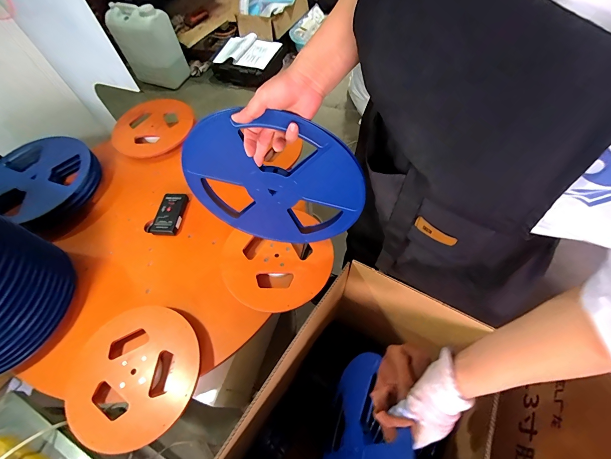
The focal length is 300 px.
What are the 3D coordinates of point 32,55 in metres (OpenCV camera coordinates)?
(-0.814, -0.518, 0.909)

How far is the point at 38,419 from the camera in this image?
674 mm

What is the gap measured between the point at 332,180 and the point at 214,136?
199 millimetres

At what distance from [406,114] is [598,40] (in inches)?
5.40

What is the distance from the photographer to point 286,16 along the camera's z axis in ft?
5.670

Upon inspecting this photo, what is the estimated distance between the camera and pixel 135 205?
0.876 metres

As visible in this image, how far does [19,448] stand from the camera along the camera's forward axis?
59.3cm

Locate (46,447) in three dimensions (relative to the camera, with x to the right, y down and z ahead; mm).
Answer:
(-530, 445, 623)

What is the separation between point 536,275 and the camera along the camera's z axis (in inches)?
18.84

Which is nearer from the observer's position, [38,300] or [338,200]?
[338,200]

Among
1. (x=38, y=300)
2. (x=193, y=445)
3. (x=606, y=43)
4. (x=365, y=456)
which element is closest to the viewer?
(x=606, y=43)

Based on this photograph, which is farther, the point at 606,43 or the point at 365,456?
the point at 365,456

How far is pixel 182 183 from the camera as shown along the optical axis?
920mm

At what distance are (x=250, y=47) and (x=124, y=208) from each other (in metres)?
1.311

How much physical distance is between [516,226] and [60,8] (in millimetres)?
1205

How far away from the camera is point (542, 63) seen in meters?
0.175

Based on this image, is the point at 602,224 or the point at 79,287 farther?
the point at 79,287

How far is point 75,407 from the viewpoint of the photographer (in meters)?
0.598

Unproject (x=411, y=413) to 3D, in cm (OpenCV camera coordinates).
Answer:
(14.1, 24.6, 40.7)

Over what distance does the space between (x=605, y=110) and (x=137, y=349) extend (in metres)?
0.779

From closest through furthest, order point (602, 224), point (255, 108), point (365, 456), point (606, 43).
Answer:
point (606, 43) < point (602, 224) < point (255, 108) < point (365, 456)

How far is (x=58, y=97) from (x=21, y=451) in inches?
42.54

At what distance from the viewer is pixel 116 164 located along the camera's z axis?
0.921m
